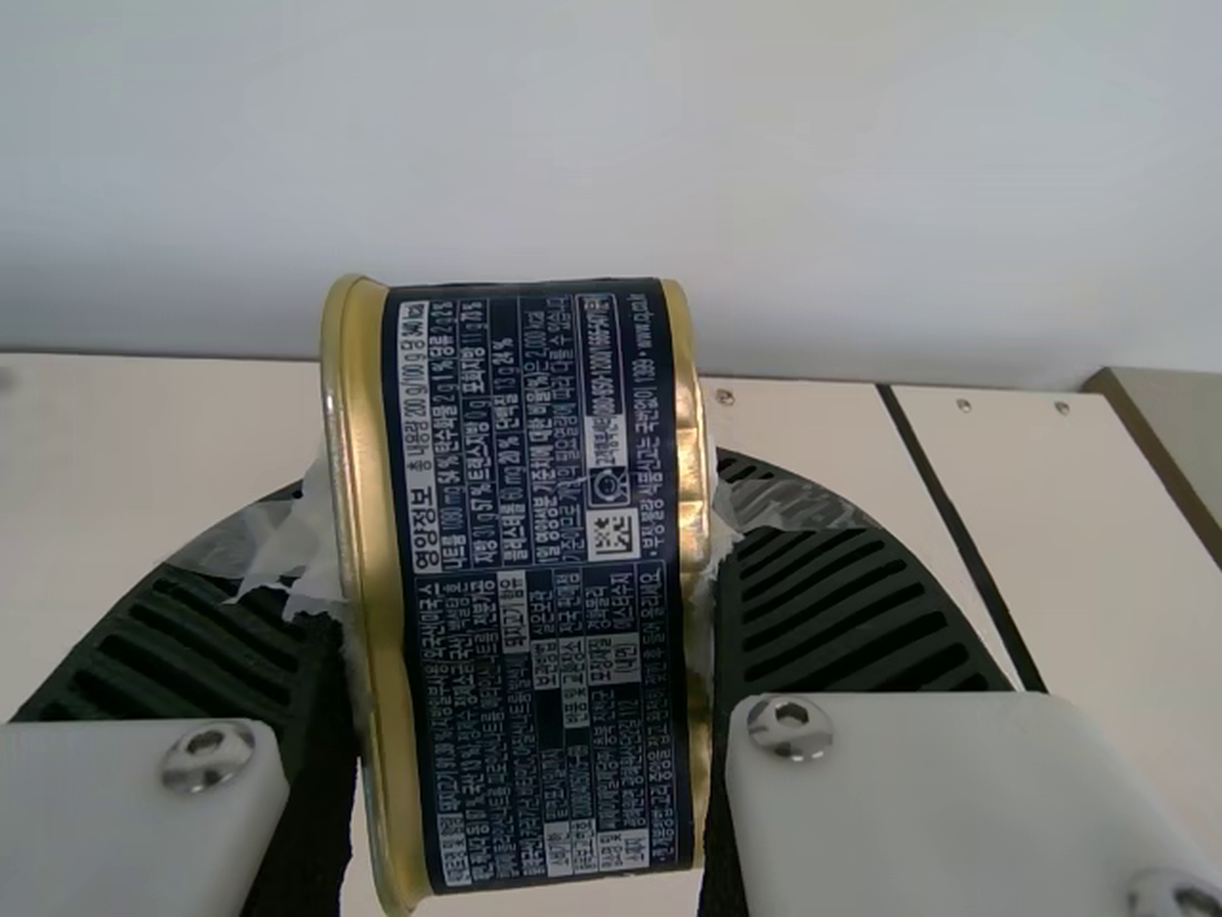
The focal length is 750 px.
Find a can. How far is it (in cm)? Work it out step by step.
Location: (541, 593)
Edges: (344, 598), (707, 559)
Apparent span = √((707 - 344)² + (598 - 559)²) = 365 px
True span ≈ 4.6 cm
Distance = focal length · true span / apparent span = 750 · 4.6 / 365 = 9.5 cm
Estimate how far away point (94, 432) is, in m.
0.373
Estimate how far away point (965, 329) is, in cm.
63.8
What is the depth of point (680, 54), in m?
0.381
